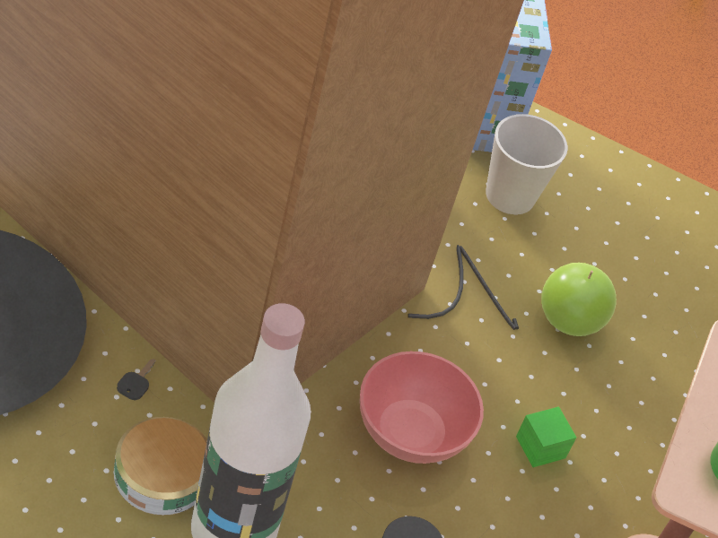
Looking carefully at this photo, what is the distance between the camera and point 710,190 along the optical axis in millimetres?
1726

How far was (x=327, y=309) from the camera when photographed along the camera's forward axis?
54.16 inches

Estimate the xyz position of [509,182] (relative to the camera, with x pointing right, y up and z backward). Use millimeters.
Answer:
(158, 91, -1602)

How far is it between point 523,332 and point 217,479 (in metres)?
0.435

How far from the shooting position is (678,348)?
5.137ft

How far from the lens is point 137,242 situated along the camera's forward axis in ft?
4.482

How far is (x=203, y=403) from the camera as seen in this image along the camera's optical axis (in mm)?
1415

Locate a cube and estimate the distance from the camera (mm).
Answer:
(546, 437), 1417 mm

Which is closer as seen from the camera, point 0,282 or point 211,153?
point 211,153

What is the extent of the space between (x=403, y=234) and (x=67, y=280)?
1.066ft

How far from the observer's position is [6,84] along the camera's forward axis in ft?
4.549

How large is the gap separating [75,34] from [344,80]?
11.13 inches

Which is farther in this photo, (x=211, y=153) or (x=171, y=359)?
(x=171, y=359)

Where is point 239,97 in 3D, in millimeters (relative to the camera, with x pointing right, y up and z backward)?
(-90, 129, -1150)

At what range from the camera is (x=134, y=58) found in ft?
4.008

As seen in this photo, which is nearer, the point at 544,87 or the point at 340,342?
the point at 340,342

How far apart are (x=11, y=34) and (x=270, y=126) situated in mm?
324

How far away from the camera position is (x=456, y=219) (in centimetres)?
162.4
